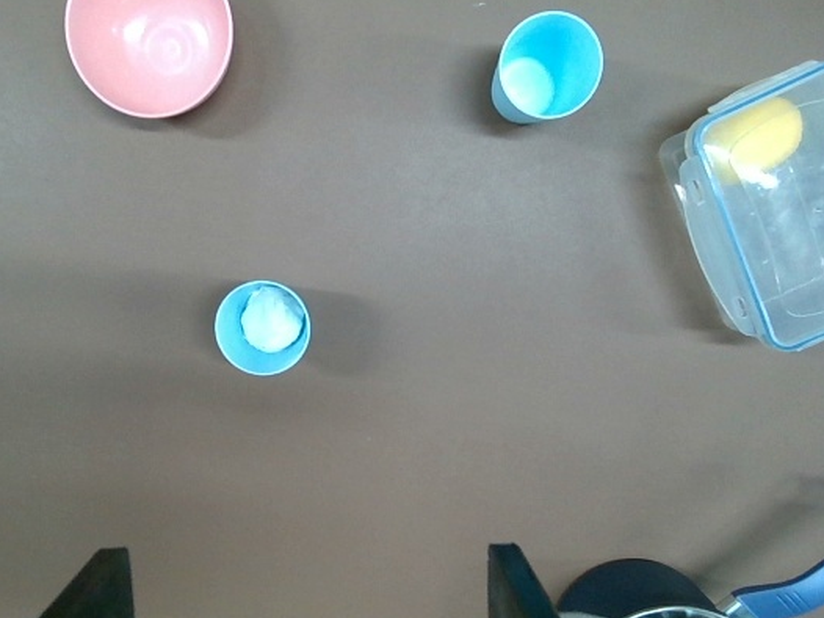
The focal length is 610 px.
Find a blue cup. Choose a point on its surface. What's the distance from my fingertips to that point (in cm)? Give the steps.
Where the fingertips would meet: pixel (311, 552), depth: about 16.4 cm
Blue cup: pixel (547, 74), depth: about 51.7 cm
Ahead = object depth - fingertip depth = 51.7 - 16.4 = 35.3 cm
Right of the fingertips: about 17.9 cm
Down from the fingertips: about -28.0 cm
Straight-line distance = sqrt(ahead^2 + right^2 + down^2) = sqrt(35.3^2 + 17.9^2 + (-28.0)^2) = 48.5 cm
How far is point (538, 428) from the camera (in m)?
0.577
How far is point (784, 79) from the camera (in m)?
0.458
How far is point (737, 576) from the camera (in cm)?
59.6
